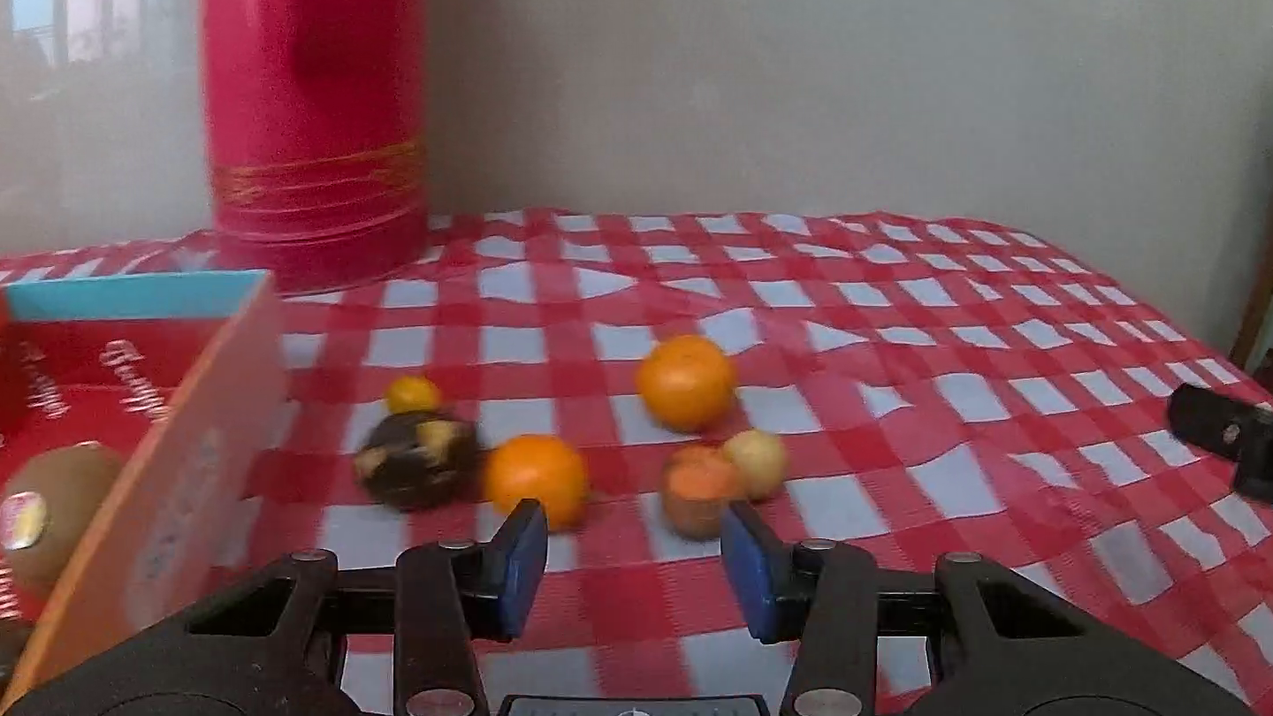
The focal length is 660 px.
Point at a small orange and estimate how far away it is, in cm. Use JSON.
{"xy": [686, 381], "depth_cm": 25.3}
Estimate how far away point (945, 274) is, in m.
0.438
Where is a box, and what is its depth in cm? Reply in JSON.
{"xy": [165, 369], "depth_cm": 24.8}
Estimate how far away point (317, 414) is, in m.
0.255
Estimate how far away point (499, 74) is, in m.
0.457
